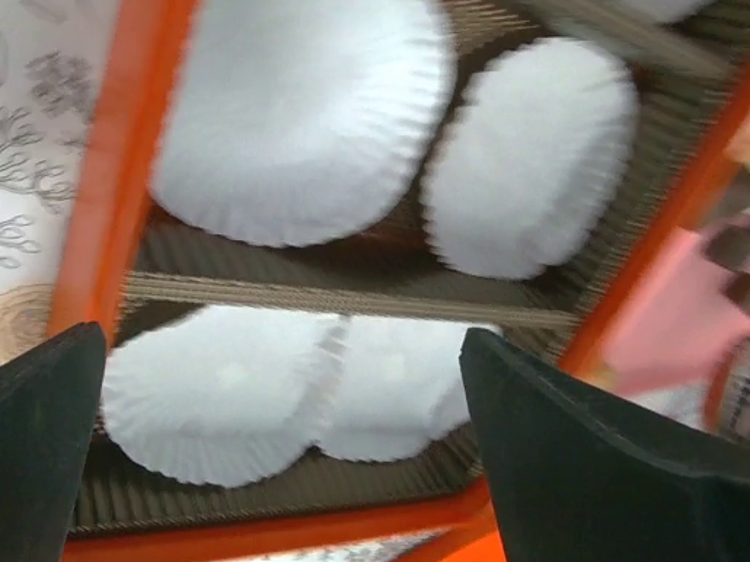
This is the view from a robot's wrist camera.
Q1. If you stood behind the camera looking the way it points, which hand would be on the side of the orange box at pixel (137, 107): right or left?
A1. left

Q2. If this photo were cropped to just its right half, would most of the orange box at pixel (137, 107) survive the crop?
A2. no

